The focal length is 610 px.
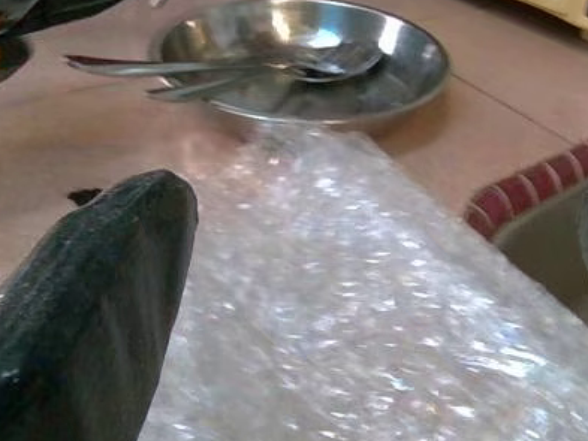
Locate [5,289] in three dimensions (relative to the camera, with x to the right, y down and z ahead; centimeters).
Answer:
(-3.1, 0.7, 6.9)

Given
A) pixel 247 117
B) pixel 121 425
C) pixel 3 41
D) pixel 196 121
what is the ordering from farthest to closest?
pixel 196 121
pixel 247 117
pixel 3 41
pixel 121 425

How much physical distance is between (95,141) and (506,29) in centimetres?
30.1

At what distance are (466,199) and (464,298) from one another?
0.351 feet

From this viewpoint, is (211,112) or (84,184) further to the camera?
(211,112)

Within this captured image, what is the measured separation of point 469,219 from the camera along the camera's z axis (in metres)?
0.265

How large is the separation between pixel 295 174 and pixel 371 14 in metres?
0.178

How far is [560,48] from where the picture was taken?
15.87 inches

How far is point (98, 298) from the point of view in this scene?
0.070 meters

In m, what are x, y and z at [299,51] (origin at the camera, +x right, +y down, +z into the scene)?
(0.003, -0.105, 0.366)

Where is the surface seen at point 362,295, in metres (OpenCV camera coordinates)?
(0.021, 0.022, 0.183)

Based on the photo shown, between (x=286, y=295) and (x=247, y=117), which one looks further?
(x=247, y=117)

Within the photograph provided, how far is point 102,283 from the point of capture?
0.233ft

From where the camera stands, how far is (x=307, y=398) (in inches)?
6.33

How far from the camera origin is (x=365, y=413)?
6.14 inches

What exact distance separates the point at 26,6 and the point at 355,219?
0.450 ft

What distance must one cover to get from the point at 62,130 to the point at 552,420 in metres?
0.261

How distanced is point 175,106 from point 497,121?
178 millimetres

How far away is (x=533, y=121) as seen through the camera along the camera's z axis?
12.88 inches

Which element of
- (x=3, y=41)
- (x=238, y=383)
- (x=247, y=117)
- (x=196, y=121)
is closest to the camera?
(x=238, y=383)

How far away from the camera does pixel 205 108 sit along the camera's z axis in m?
0.324

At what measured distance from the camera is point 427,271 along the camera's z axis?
0.602 ft
